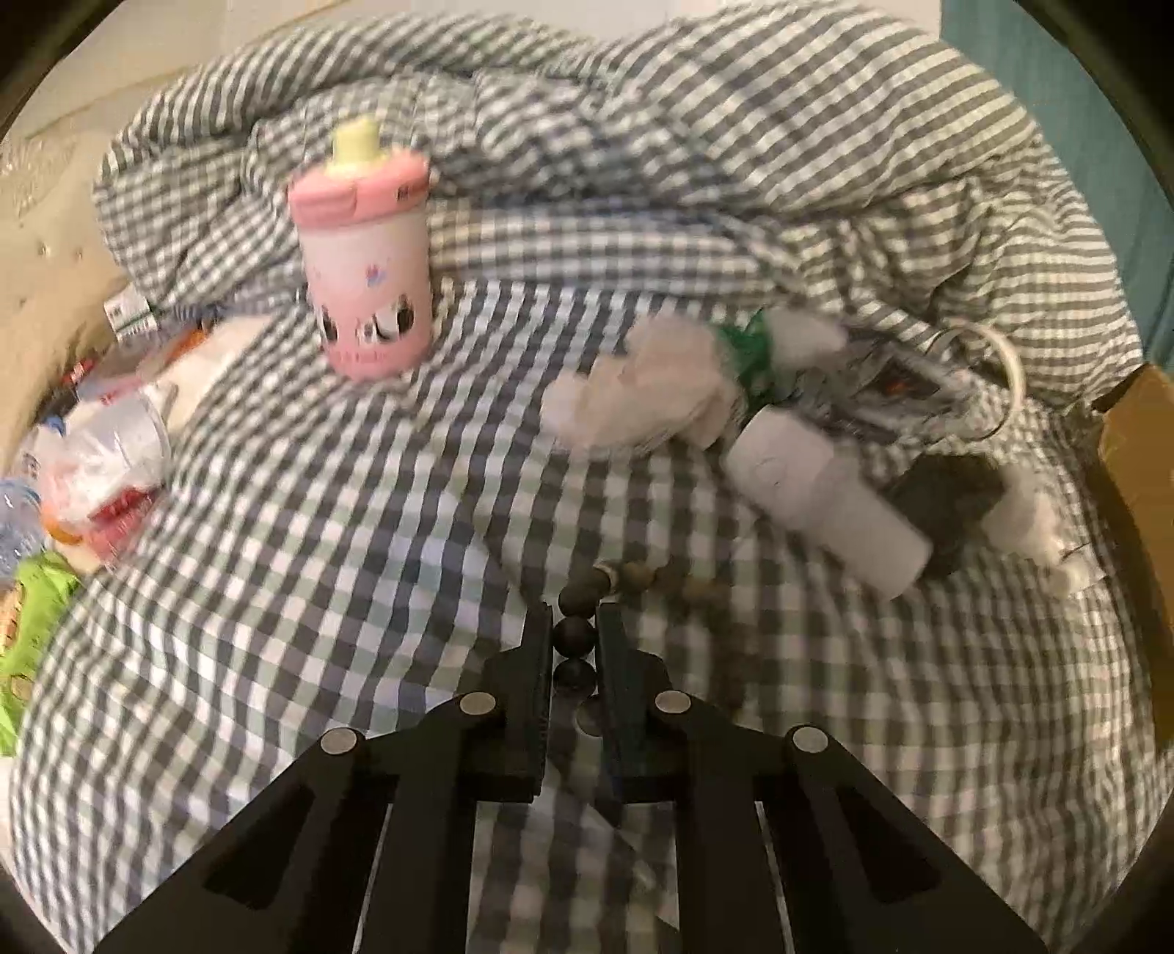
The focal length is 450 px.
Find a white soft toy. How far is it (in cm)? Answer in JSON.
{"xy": [646, 390], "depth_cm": 19.1}
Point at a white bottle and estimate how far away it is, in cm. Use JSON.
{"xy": [822, 500], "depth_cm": 16.0}
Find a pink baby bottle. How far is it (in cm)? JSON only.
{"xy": [364, 250], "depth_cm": 19.7}
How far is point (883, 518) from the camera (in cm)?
15.4
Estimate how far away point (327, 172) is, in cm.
17.0
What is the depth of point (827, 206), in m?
0.24
